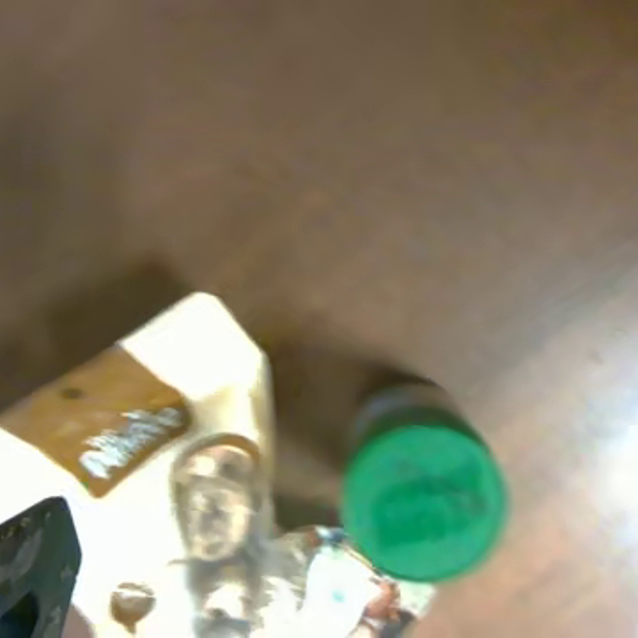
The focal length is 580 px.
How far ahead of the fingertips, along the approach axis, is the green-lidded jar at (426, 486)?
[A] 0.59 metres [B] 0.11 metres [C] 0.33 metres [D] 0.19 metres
[B] 0.11 metres

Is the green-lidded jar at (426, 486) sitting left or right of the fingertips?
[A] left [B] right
[B] right

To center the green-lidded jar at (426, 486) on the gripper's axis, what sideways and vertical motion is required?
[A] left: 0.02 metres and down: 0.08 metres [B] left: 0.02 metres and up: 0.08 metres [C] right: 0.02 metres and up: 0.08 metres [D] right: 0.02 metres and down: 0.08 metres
[D] right: 0.02 metres and down: 0.08 metres

